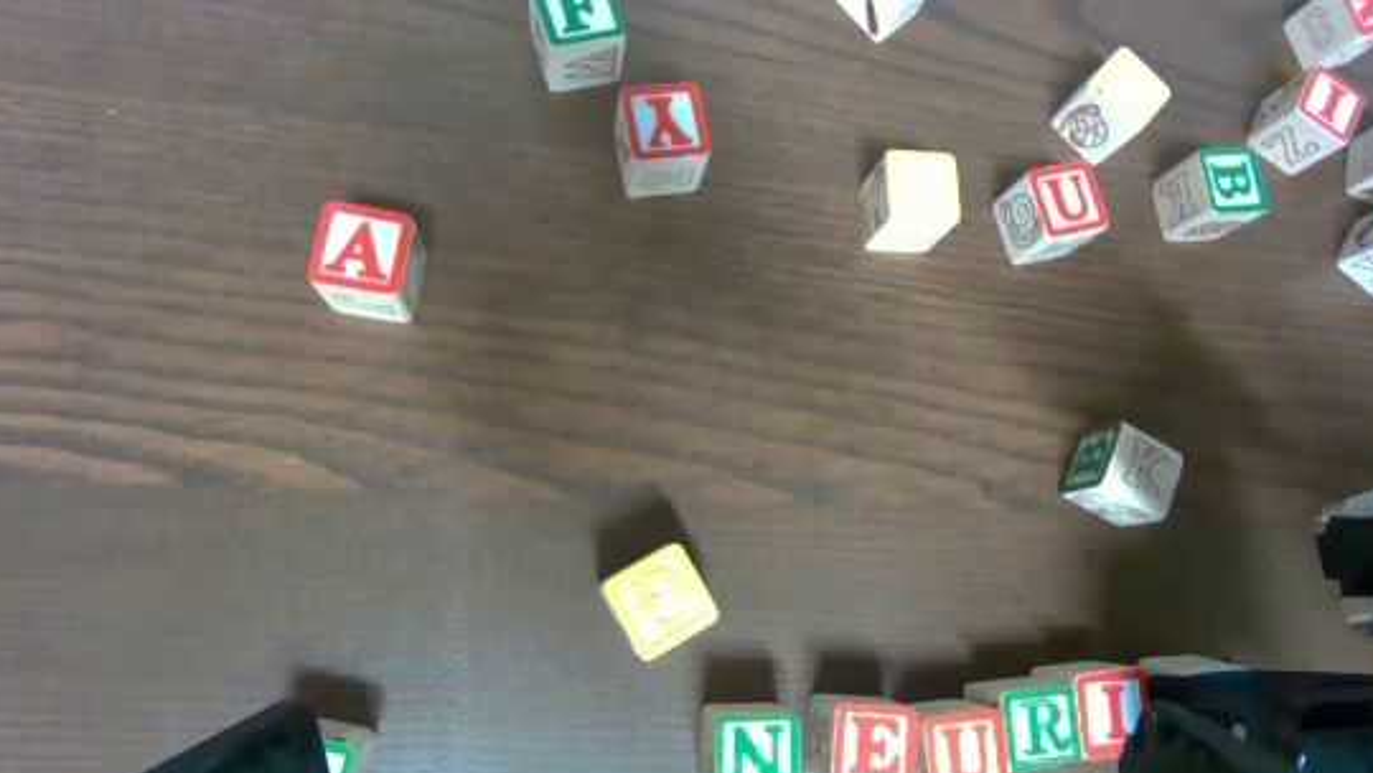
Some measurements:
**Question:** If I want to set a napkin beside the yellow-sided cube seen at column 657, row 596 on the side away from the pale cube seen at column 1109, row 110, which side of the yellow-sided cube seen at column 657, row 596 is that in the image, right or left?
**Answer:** Left.

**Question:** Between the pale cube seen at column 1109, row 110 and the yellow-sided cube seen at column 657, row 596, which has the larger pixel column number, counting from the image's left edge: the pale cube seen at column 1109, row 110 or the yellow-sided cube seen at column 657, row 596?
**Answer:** The pale cube.

